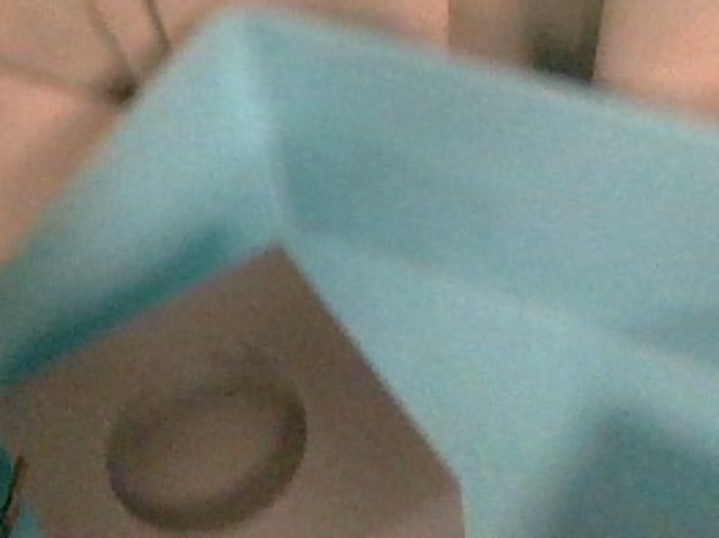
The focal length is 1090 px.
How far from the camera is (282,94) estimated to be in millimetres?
359

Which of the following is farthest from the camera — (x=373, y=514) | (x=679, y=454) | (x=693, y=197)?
(x=679, y=454)

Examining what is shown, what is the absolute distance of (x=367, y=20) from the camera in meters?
0.344

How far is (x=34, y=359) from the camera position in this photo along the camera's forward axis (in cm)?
29.4

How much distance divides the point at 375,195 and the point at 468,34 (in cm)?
6.5

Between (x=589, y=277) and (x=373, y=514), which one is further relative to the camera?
(x=589, y=277)

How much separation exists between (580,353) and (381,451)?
131mm

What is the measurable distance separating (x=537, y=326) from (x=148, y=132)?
0.149 m

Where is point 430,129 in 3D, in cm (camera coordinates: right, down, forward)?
(2.2, -4.4, 34.1)

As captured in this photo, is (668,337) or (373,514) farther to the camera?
(668,337)

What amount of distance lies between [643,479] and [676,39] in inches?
5.31

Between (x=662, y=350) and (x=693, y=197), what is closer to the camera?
(x=693, y=197)

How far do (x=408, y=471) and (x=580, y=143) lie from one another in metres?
0.114

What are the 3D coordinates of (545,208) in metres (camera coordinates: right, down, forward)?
(0.057, -0.019, 0.342)

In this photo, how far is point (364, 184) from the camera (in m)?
0.374

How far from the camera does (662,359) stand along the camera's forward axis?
363 millimetres

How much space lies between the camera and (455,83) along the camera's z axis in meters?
0.321

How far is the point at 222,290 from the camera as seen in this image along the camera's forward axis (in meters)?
0.286

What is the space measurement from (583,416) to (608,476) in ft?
0.070

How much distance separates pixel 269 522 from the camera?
24.9 cm

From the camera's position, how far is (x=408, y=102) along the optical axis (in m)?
0.336

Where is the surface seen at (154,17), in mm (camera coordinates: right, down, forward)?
(-74, -91, 386)

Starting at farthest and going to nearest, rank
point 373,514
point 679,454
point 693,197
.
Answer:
point 679,454
point 693,197
point 373,514
